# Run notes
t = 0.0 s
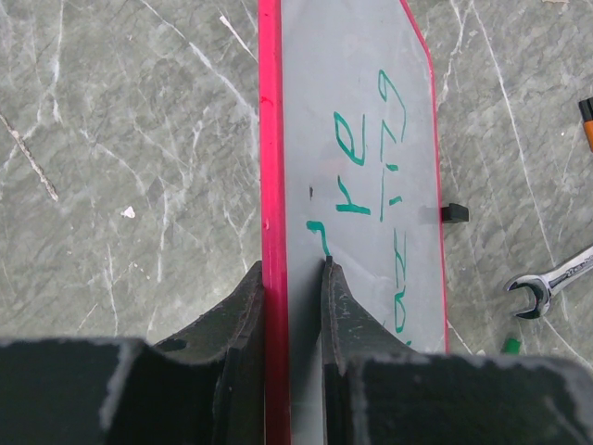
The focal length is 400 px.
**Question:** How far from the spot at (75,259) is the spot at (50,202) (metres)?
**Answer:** 0.057

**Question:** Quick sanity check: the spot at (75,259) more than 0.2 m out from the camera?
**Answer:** Yes.

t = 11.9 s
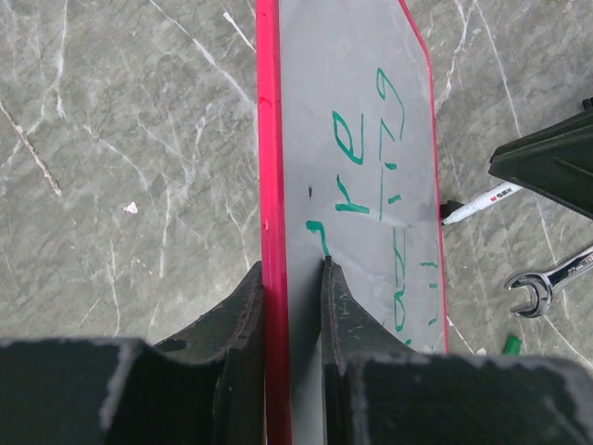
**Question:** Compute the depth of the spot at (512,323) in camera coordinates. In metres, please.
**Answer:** 0.372

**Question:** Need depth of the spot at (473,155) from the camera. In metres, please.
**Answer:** 0.385

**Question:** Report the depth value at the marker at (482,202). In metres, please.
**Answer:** 0.281

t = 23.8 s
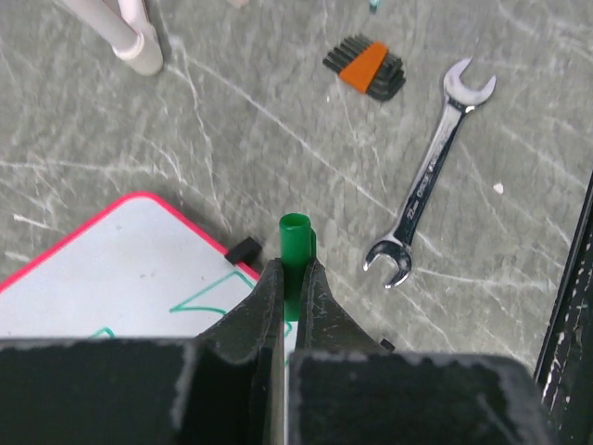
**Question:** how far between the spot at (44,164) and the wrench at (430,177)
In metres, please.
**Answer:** 0.408

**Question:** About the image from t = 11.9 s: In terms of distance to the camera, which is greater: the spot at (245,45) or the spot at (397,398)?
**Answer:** spot at (245,45)

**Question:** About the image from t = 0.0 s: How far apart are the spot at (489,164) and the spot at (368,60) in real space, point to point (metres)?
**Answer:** 0.237

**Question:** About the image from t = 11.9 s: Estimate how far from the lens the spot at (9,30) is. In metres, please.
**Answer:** 0.389

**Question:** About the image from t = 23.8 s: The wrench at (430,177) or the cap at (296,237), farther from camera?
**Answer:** wrench

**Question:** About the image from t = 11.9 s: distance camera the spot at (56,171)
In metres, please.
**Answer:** 0.379

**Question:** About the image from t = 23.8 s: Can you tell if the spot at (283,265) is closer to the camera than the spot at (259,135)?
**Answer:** Yes.

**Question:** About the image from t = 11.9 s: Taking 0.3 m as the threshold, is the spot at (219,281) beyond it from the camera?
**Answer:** Yes.

